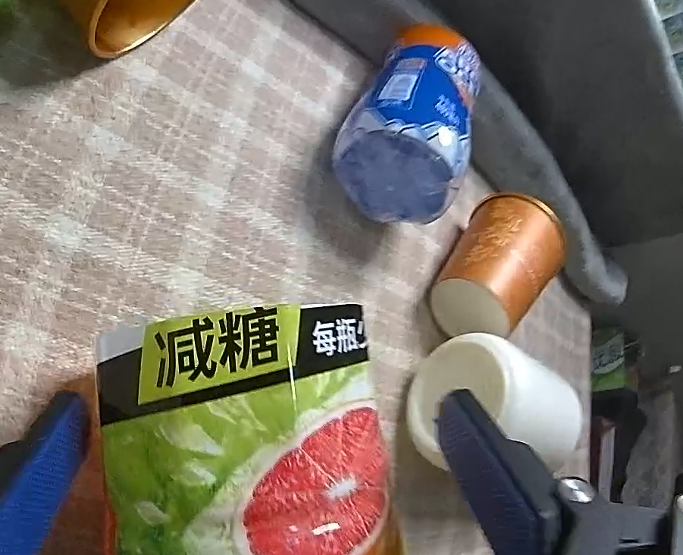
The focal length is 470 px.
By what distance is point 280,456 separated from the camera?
0.086 meters

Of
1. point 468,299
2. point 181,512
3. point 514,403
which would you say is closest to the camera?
point 181,512

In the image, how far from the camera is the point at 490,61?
0.320 m

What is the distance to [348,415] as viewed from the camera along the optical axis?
96 millimetres

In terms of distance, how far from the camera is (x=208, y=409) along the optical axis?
0.285 feet

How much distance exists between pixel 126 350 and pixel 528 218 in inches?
9.74

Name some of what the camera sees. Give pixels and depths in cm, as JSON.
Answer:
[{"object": "grapefruit bottle", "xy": [252, 512], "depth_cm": 8.1}]

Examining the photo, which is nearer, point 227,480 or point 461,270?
point 227,480

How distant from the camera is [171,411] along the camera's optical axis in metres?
0.087

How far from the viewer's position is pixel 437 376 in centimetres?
23.2

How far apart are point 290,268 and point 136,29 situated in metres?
0.125

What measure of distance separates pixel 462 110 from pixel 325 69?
0.086 m

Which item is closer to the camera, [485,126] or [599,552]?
[599,552]

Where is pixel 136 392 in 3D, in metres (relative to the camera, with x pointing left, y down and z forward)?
(0.043, 0.025, 0.091)

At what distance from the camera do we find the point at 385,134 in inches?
7.79

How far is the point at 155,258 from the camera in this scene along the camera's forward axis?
0.516 ft

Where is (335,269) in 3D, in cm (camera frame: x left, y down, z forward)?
(0.3, -0.4, 22.5)

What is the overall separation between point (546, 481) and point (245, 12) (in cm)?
24.3
